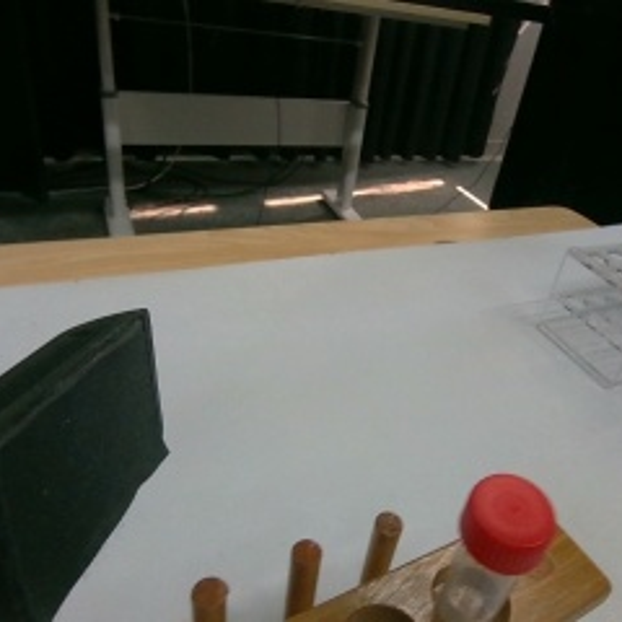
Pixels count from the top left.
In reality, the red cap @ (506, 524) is 2.0 cm wide.
